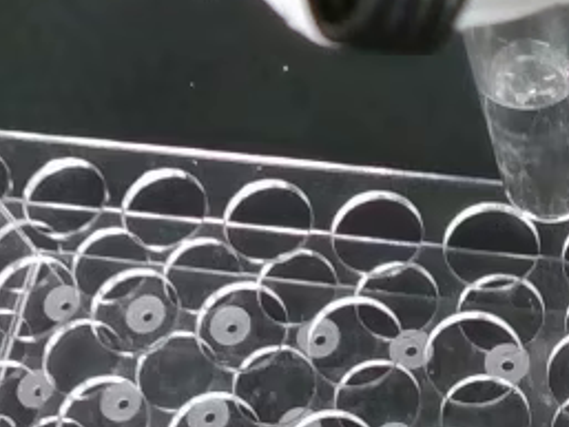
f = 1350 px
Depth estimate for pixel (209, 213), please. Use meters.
0.334 m

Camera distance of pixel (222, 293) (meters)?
0.355 m

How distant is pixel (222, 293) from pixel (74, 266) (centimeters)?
4.2 cm

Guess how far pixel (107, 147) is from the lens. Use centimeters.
30.6 cm

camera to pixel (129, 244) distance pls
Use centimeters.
35.8 cm

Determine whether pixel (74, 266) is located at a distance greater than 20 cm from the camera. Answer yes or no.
yes

